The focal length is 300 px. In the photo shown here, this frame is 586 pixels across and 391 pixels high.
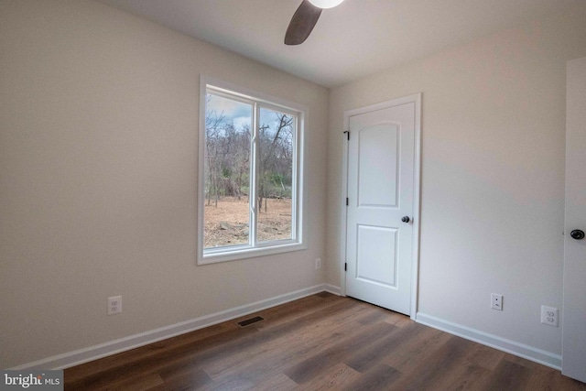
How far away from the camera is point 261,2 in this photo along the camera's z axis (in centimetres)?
204

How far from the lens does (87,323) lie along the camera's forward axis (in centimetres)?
205

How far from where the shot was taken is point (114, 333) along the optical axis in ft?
7.07

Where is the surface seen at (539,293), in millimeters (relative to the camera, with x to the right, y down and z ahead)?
(1742, 692, 2148)

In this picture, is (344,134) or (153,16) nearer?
(153,16)

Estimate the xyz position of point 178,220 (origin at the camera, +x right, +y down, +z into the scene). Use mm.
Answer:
(-924, 199, 2447)

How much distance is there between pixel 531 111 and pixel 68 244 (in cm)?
332

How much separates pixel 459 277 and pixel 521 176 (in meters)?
0.93

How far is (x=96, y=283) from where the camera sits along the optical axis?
2.08m

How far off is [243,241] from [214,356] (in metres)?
1.10

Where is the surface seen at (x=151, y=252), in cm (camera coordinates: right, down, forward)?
(-108, 43, 232)

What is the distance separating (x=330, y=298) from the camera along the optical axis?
340cm

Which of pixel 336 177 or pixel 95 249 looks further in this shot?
pixel 336 177

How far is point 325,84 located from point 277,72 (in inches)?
26.0

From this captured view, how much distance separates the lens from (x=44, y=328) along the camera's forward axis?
6.23ft

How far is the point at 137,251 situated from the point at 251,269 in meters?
1.06

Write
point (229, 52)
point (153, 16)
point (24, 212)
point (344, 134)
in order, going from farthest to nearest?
1. point (344, 134)
2. point (229, 52)
3. point (153, 16)
4. point (24, 212)

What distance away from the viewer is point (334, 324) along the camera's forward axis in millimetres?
2697

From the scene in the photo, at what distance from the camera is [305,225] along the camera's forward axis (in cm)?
342

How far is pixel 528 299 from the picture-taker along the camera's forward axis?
2193 millimetres

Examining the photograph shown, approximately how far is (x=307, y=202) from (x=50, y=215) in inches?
89.2

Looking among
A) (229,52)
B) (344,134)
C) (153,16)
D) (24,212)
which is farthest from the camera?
(344,134)

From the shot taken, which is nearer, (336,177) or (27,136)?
(27,136)
